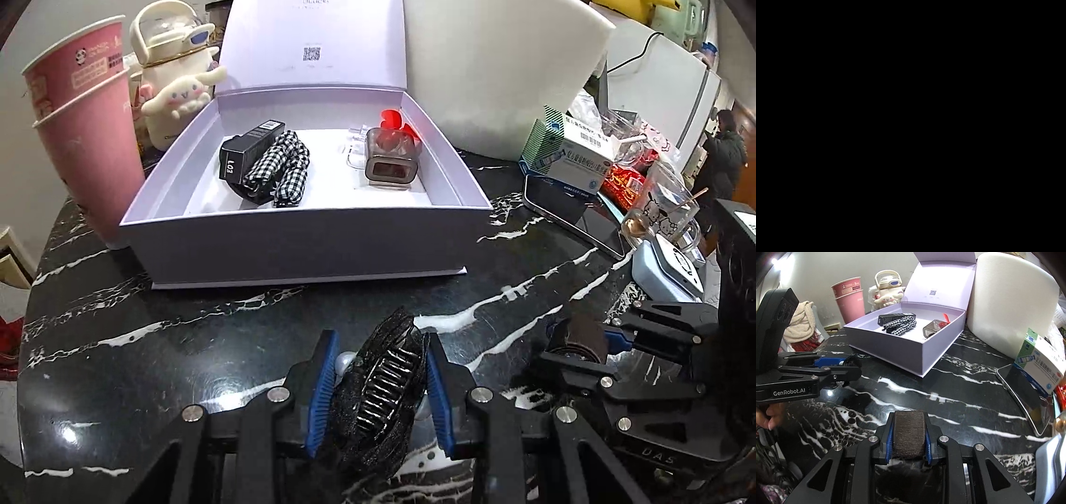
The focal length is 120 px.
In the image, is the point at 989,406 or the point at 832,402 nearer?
the point at 989,406

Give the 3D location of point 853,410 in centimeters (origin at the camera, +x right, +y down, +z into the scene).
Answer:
(-7.7, 3.7, 15.2)

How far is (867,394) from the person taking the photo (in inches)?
6.67

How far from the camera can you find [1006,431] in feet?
0.357

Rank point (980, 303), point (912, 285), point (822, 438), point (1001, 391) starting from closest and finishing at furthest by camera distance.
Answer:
point (822, 438), point (1001, 391), point (980, 303), point (912, 285)

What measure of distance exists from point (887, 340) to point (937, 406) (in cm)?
12.1

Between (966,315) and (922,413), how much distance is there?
13.66 inches

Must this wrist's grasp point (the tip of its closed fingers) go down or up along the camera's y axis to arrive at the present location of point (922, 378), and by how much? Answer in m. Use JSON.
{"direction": "up", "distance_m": 0.045}

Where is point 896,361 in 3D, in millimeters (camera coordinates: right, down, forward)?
(-21, -37, 198)

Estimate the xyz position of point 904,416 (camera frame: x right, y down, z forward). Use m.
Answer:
(-0.003, 0.027, 0.097)

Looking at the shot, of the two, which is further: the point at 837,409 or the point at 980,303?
the point at 980,303

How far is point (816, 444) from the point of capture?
11.6 cm

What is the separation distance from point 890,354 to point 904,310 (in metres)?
0.259

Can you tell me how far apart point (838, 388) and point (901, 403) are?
11.7 cm

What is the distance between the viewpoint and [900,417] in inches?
3.81

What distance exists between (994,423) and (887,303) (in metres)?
0.423

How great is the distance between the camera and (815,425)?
5.35 inches

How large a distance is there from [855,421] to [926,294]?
0.379m

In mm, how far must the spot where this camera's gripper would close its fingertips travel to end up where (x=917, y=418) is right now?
36

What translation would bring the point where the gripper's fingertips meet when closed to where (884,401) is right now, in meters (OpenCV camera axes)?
(-0.034, -0.013, 0.029)

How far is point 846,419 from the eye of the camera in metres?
0.142

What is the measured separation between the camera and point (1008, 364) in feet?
0.623

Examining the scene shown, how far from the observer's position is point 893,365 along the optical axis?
0.205 metres

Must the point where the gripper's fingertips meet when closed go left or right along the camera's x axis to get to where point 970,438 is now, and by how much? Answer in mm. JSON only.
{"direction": "right", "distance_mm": 71}

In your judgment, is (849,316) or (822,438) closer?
(822,438)

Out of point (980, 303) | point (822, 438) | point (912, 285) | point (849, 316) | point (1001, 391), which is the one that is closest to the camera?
point (822, 438)

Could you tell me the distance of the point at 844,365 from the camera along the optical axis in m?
0.143
